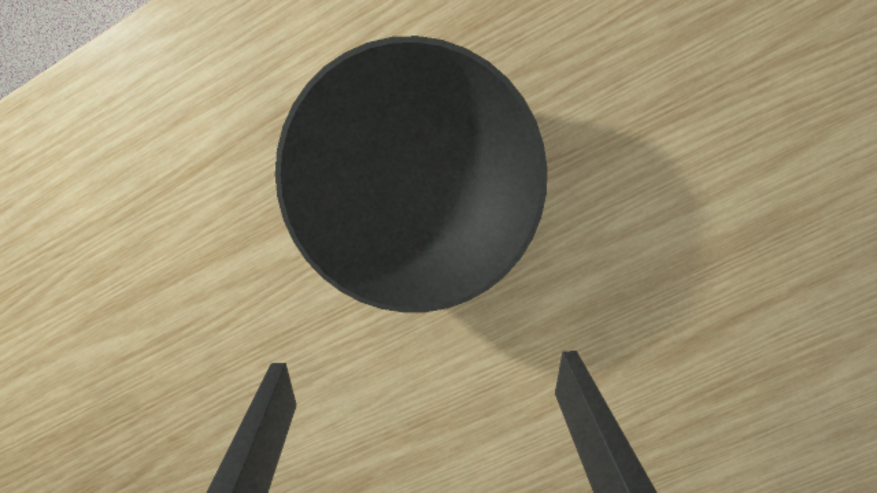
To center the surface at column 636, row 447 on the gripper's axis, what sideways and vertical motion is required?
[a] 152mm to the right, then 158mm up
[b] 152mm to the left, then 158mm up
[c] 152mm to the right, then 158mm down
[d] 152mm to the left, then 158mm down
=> [c] 152mm to the right, then 158mm down
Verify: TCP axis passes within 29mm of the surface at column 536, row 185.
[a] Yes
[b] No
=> [b] No
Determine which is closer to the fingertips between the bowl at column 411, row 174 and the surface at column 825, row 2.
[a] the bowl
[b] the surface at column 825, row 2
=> [a] the bowl
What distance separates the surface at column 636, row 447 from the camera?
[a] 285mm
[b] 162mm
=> [a] 285mm
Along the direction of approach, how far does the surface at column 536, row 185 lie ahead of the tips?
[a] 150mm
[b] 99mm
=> [b] 99mm
